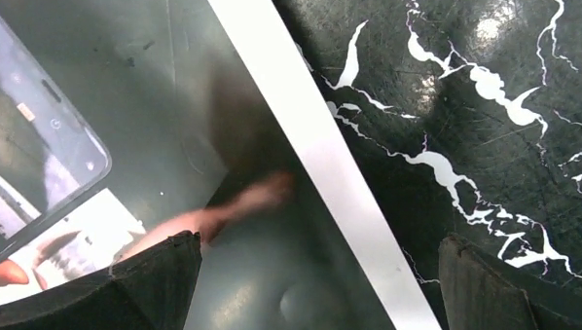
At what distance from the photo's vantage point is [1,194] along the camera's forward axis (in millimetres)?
171

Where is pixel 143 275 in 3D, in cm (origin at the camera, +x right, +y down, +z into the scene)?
(-3.7, 2.8, 10.9)

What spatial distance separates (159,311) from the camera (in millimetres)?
117

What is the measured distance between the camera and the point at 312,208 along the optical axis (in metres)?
0.150

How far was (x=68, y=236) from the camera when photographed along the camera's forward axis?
0.563ft

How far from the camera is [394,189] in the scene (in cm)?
15.9

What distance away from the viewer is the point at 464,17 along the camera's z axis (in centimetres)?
13.1

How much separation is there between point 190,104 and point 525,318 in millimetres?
114

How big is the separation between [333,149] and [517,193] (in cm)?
7.4

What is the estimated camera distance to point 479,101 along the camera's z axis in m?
0.141

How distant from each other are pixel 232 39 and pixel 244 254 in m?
0.077

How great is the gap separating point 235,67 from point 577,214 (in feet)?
0.451

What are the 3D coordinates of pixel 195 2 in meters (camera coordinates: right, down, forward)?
(-0.028, -0.048, 0.131)

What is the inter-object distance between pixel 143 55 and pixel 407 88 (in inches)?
3.38

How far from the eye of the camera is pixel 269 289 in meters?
0.165

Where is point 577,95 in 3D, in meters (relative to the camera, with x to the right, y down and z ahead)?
(0.097, -0.024, 0.134)

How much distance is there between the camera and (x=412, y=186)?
157 mm

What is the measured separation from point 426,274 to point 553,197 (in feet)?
0.193

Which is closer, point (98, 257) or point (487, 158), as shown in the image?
point (487, 158)

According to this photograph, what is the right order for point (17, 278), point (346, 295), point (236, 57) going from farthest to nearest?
point (17, 278)
point (346, 295)
point (236, 57)

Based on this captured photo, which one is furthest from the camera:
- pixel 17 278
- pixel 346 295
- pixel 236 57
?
pixel 17 278

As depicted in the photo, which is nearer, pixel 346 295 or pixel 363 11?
pixel 363 11
